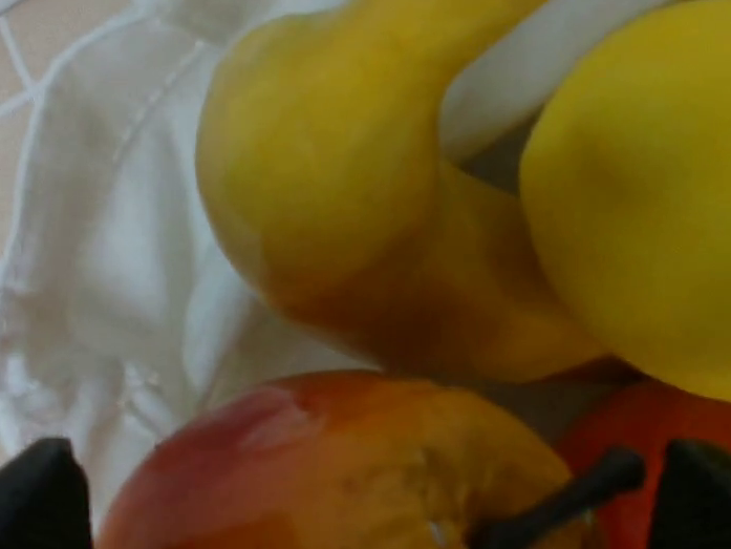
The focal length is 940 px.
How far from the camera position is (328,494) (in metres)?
0.112

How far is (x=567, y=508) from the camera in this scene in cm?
11.2

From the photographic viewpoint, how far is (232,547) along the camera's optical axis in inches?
4.36

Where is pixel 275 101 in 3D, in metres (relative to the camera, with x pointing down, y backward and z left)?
(-0.026, -0.140, 0.013)

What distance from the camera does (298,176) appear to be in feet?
0.458

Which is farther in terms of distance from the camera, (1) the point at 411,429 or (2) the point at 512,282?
(2) the point at 512,282

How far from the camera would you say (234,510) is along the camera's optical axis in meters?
0.113

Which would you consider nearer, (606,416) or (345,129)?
(345,129)

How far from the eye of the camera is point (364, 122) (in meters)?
0.135

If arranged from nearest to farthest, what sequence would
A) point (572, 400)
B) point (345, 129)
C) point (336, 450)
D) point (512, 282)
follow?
point (336, 450), point (345, 129), point (512, 282), point (572, 400)

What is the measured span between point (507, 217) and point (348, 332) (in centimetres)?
3.5

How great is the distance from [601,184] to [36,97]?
7.73 inches

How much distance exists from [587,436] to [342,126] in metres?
0.080

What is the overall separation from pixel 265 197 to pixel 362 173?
0.016 m

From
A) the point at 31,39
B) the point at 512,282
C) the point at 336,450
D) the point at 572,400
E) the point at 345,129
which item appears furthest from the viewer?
the point at 31,39

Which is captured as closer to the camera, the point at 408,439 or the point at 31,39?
the point at 408,439

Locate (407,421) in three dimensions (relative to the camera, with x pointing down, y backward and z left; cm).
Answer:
(1.8, -11.9, -0.5)

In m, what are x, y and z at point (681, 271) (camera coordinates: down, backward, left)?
(0.000, -0.142, -0.047)

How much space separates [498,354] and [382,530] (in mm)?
66

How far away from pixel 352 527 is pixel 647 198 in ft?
0.225

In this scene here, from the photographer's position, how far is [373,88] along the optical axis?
13.3 centimetres

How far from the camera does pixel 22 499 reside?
98mm

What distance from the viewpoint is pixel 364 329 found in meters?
0.161
